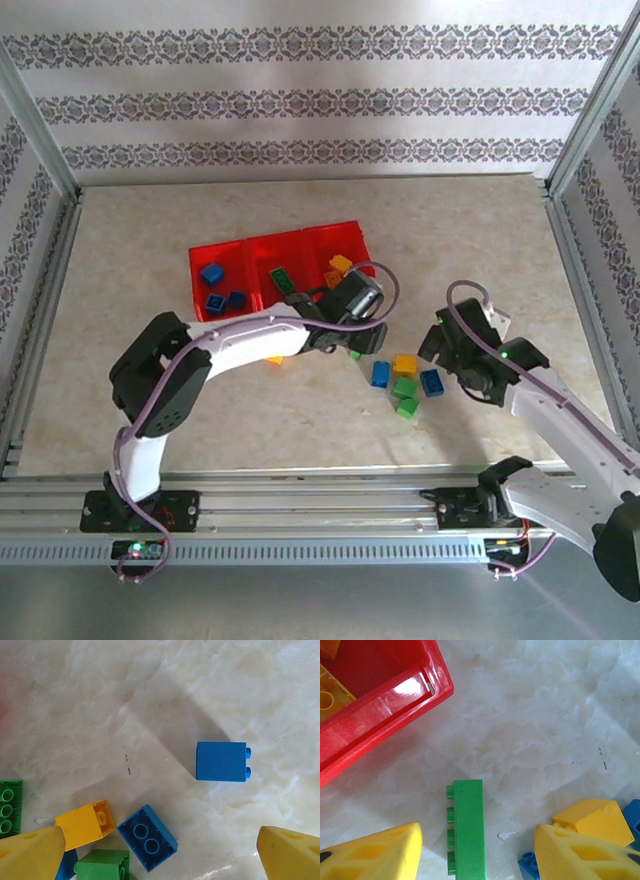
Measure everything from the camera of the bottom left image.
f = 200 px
Can you estimate how wide the small blue square brick at (222,761) actually is? Round it.
4 centimeters
From this vantage point, how far off is the small blue square brick at (222,761)?
(A) 16 centimeters
(B) 122 centimeters
(C) 31 centimeters
(D) 62 centimeters
A
